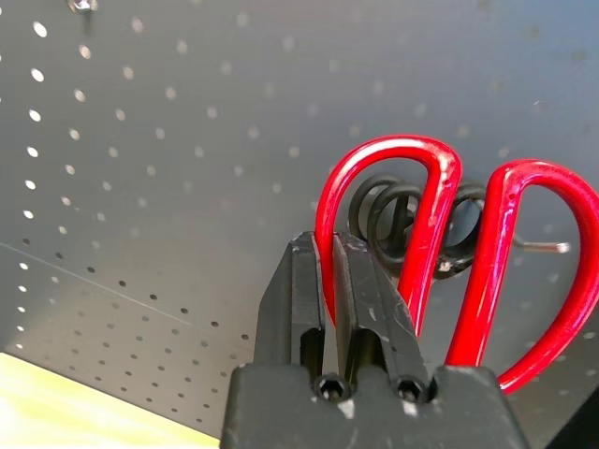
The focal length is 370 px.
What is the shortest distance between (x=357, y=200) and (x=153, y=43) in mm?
128

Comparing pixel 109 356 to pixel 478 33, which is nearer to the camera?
pixel 478 33

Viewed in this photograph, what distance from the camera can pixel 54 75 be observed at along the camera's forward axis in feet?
0.65

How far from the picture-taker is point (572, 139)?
6.94 inches

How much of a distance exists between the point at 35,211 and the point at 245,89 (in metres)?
0.17

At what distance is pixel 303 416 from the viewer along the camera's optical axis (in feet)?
0.18

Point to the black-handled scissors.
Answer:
(393, 210)

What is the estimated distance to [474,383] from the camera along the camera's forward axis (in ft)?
0.20

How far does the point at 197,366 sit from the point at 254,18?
24.8 centimetres

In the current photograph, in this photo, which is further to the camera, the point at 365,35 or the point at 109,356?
the point at 109,356

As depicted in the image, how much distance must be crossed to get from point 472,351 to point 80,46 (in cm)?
22.2

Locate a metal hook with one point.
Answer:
(542, 247)

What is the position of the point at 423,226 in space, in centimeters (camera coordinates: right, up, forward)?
(3.9, -0.1, 11.1)

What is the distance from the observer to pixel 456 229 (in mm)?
201

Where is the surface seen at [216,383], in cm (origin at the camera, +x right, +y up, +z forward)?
(-6.4, -13.0, 29.7)

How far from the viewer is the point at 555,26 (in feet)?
0.52

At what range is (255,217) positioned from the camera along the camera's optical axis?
22.1cm

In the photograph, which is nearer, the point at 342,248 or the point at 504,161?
the point at 342,248

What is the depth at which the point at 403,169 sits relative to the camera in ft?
0.64
